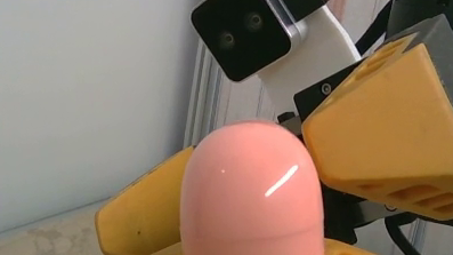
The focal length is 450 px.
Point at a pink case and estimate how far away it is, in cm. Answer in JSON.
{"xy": [251, 216], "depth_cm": 5.8}
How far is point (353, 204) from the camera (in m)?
0.191
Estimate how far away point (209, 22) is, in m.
0.205
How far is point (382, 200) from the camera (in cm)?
11.0
